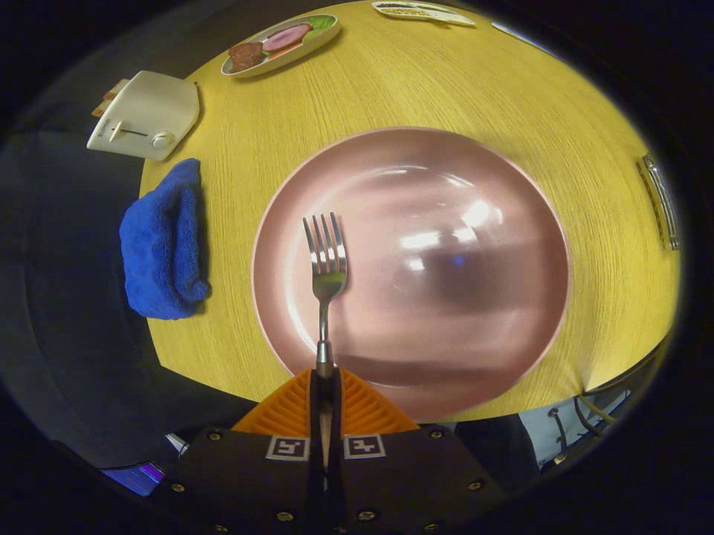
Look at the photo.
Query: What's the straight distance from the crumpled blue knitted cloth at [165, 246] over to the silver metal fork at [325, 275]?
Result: The distance separating the crumpled blue knitted cloth at [165, 246] and the silver metal fork at [325, 275] is roughly 15.6 cm.
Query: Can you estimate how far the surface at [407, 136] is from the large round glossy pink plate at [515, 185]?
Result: The surface at [407, 136] lies at a distance from the large round glossy pink plate at [515, 185] of about 6.8 cm.
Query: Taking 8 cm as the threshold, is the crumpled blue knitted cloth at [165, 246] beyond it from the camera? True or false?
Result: True
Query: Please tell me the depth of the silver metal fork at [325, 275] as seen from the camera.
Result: Relative to the camera, the silver metal fork at [325, 275] sits at a depth of 15.7 cm.
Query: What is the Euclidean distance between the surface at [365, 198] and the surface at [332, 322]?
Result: In the real scene, the surface at [365, 198] and the surface at [332, 322] are separated by 9.7 cm, point to point.
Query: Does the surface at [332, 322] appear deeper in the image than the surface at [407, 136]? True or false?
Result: True
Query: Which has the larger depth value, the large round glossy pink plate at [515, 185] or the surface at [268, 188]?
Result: From the camera's viewpoint, the farther of the large round glossy pink plate at [515, 185] and the surface at [268, 188] is the surface at [268, 188].
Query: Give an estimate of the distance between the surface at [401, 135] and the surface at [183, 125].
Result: Taking depth into account, the surface at [401, 135] and the surface at [183, 125] are 31.3 cm apart.
